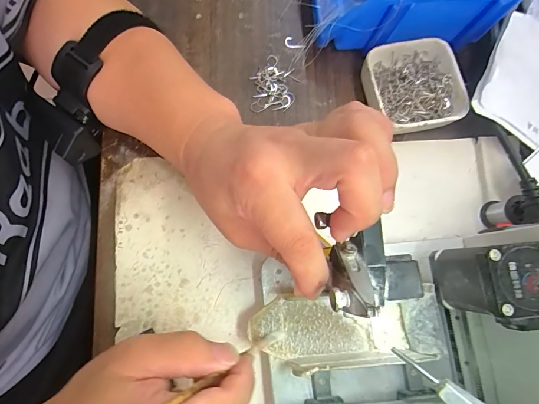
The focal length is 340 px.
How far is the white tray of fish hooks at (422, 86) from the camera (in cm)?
32.1
